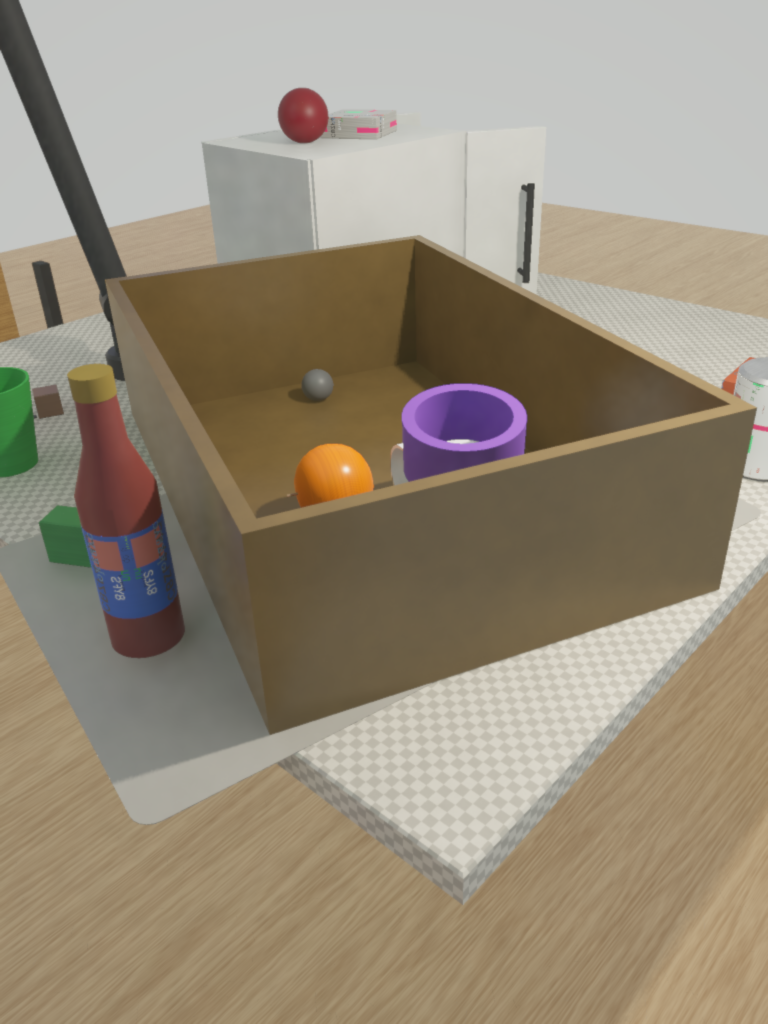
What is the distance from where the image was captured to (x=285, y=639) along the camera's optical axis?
581 millimetres

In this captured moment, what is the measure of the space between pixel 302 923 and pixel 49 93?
3.958 ft

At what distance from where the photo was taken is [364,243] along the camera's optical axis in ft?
3.620

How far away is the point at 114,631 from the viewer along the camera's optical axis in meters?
0.686

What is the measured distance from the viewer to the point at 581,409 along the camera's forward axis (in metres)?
0.853

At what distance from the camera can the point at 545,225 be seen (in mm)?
5070

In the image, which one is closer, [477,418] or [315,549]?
[315,549]

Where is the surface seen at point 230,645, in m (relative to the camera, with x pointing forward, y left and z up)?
(0.703, 0.124, -0.108)

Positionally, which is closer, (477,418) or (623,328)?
(477,418)

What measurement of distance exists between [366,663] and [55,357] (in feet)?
2.850

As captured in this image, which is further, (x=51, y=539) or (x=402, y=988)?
(x=402, y=988)

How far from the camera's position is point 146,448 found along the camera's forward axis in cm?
101.1

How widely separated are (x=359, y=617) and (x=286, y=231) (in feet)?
2.267

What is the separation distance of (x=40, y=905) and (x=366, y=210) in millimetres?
1183

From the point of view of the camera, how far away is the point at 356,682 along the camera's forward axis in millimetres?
626

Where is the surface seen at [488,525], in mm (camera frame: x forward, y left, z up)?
(605, -73, -9)

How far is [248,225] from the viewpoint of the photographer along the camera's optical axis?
1.180 meters
